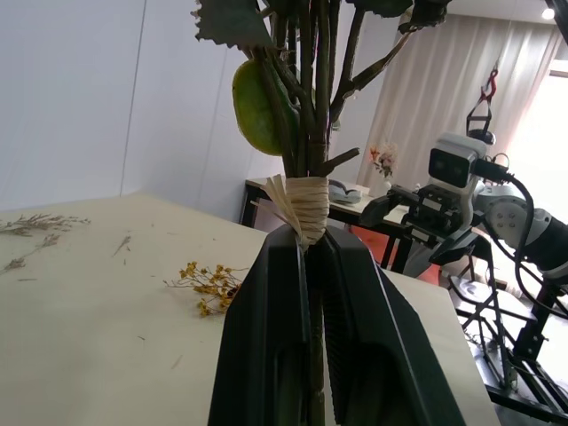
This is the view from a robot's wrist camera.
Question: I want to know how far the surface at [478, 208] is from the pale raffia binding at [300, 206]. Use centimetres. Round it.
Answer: 36 cm.

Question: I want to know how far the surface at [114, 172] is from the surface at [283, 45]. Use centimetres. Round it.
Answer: 78 cm.

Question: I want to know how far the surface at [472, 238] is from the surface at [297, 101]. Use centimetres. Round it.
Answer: 29 cm.

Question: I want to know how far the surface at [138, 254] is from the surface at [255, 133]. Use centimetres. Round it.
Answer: 49 cm.

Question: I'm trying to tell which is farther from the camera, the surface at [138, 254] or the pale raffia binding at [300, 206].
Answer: The surface at [138, 254].

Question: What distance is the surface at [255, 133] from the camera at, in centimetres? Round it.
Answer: 10 cm.

